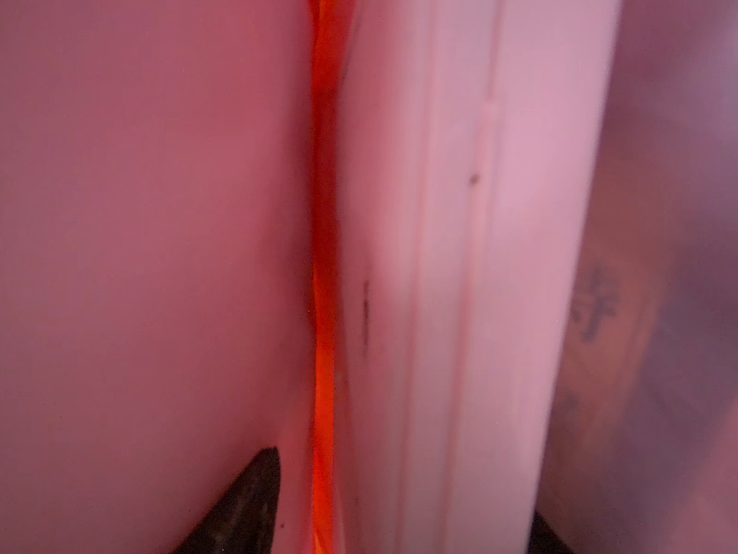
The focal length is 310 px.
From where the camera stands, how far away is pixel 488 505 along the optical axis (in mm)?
54

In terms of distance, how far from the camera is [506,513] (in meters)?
0.055

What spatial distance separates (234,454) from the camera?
80mm

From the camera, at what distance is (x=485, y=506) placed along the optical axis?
5.4cm

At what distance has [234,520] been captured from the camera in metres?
0.063

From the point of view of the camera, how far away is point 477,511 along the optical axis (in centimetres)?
5.4

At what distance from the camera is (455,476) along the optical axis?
53 mm

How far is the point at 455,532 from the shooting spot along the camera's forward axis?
0.054 metres

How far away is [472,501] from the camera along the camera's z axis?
0.177 feet
